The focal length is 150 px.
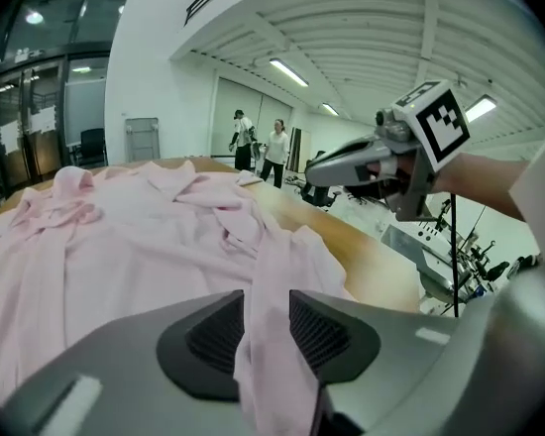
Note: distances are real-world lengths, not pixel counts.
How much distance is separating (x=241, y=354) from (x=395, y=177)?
232 mm

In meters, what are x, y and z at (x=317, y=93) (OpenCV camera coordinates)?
(1.393, -3.715, 3.649)

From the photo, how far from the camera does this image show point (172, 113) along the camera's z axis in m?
2.39

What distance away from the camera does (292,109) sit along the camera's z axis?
4978 mm

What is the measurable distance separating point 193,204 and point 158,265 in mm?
152

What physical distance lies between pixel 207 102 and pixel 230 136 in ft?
3.79

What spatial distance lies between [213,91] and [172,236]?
416.9 centimetres

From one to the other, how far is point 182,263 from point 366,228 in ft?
11.04

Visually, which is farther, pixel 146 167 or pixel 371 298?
pixel 146 167

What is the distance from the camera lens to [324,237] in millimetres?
295

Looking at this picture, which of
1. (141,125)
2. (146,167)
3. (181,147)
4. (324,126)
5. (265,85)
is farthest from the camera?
(324,126)

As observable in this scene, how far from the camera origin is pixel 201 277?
15.1cm

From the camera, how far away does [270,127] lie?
4823 millimetres

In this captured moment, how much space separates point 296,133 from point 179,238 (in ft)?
21.15

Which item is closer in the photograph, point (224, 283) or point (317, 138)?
point (224, 283)

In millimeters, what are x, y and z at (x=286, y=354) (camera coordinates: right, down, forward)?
(14, 118, 102)

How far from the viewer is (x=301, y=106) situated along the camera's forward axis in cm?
513.3

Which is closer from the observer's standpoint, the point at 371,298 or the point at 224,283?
the point at 224,283

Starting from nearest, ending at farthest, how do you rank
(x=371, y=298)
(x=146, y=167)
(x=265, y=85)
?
1. (x=371, y=298)
2. (x=146, y=167)
3. (x=265, y=85)

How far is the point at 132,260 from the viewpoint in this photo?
0.14 metres

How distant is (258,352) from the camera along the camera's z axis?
100 millimetres

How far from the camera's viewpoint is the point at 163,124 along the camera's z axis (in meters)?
2.35

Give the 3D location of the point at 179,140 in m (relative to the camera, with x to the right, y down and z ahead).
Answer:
(-2.061, -1.767, 2.793)
